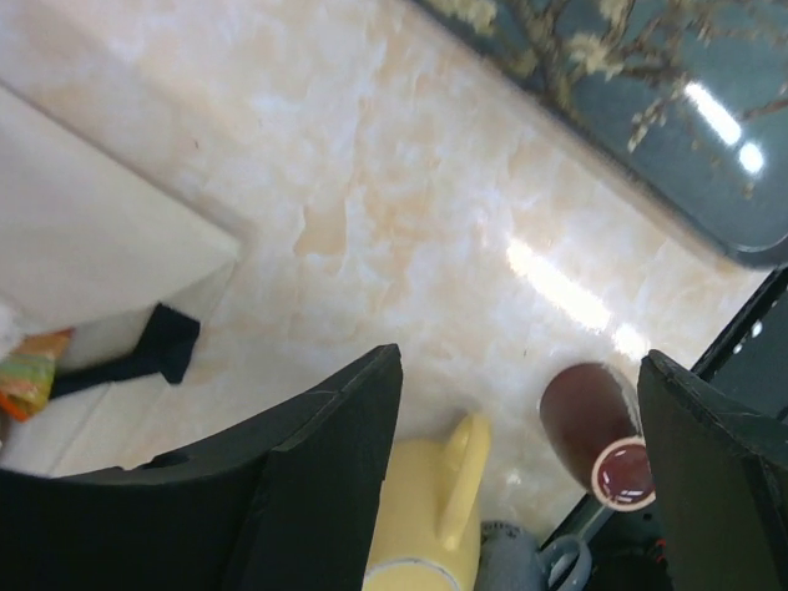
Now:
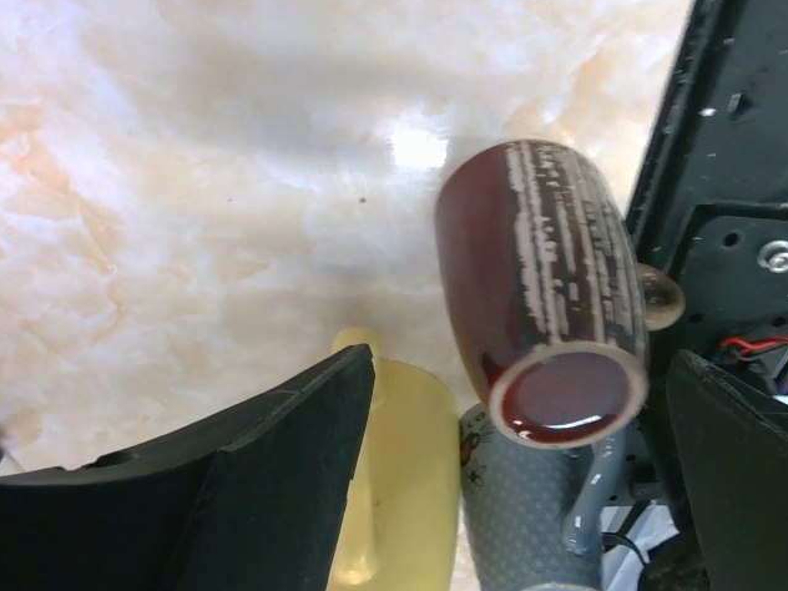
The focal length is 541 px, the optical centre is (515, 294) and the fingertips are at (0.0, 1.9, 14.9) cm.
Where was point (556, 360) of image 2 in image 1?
[624, 449]
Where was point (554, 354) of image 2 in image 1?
[624, 444]
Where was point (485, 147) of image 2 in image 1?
[596, 361]
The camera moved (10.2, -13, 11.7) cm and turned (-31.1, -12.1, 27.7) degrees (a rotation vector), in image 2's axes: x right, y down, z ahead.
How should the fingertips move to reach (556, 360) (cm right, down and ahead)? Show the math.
Same point in image 1: (624, 449)
Lens distortion: small
Without the rotation = (624, 449) rotated by (31.1, 12.1, -27.7) degrees = (745, 52)
Disparity in y = 52 - 360 = -308 px
Pixels from centre = 52 - 294 = -242 px
Depth = (focal length * move down - pixels from centre * move ahead) / disparity = (541 * (-13) - (-242) * 11.7) / (-308) = (-7033 - (-2831.4)) / (-308) = -4201.6 / (-308) = 13.6 cm
Right of the camera = (x - centre x) * depth / focal length = (556 - 515) * 13.6 / 541 = 1.0 cm
Down from the camera = (y - centre y) * depth / focal length = (360 - 294) * 13.6 / 541 = 1.7 cm
Offset = (right, down, depth) - fingertips = (1.0, 1.7, 13.6) - (0.0, 1.9, 14.9) = (1.0, -0.2, -1.3) cm
Is that point where the fingertips would close? maybe
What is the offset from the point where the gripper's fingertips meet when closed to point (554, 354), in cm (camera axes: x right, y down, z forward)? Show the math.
Same point in image 1: (624, 444)
Lens distortion: small
Without the rotation = (624, 444) rotated by (31.1, 12.1, -27.7) degrees = (743, 46)
Disparity in y = 46 - 354 = -308 px
Pixels from centre = 46 - 294 = -248 px
Depth = (focal length * move down - pixels from centre * move ahead) / disparity = (541 * (-13) - (-248) * 11.7) / (-308) = (-7033 - (-2901.6)) / (-308) = -4131.4 / (-308) = 13.4 cm
Right of the camera = (x - centre x) * depth / focal length = (554 - 515) * 13.4 / 541 = 1.0 cm
Down from the camera = (y - centre y) * depth / focal length = (354 - 294) * 13.4 / 541 = 1.5 cm
Offset = (right, down, depth) - fingertips = (1.0, 1.5, 13.4) - (0.0, 1.9, 14.9) = (1.0, -0.4, -1.5) cm
Is that point where the fingertips would close? maybe
